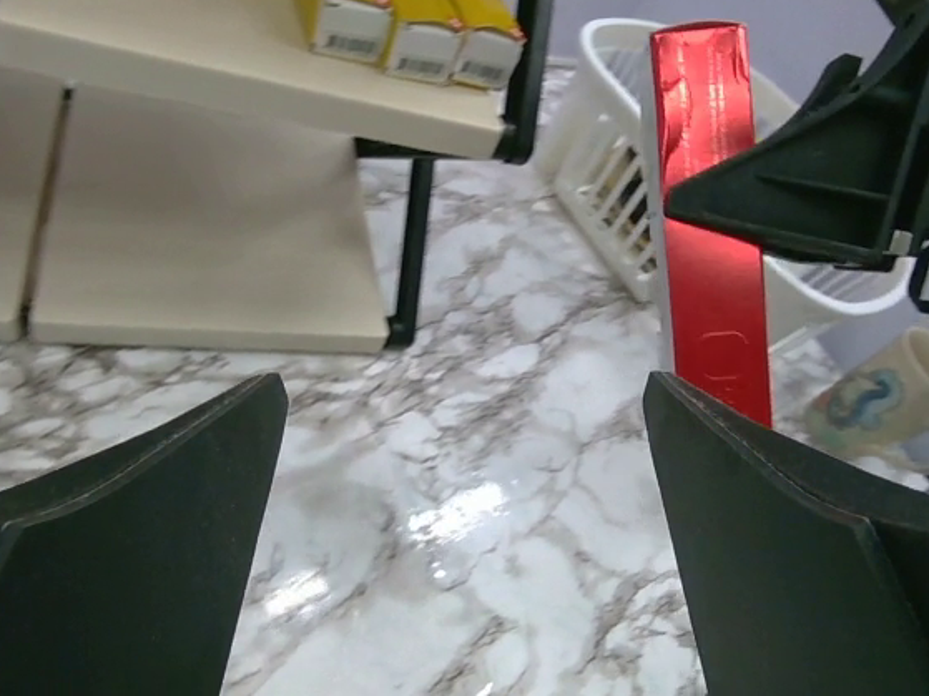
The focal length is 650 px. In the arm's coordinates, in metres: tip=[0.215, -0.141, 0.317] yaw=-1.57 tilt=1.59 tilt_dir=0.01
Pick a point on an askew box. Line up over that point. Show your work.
Askew box: at (700, 97)
Spot straight below the gripper: (244, 665)
Error right in the picture: about 0.092 m
Error up in the picture: about 0.155 m
Picture right, in the arm's axes = (cos(yaw), sin(yaw)) = (cos(-1.57), sin(-1.57)) = (0.001, -1.000)
Picture up, in the arm's axes = (-sin(yaw), cos(yaw)) = (1.000, 0.001)
Move = error right * picture right + error up * picture up = 0.092 * (0.001, -1.000) + 0.155 * (1.000, 0.001) = (0.155, -0.092) m
New position = tip + move = (0.215, -0.141) + (0.155, -0.092) = (0.370, -0.233) m
Distance to move = sqrt(0.155^2 + (-0.092)^2) = 0.180 m
Lined up to begin with (within 0.02 m)? 0.180 >= 0.02, so no
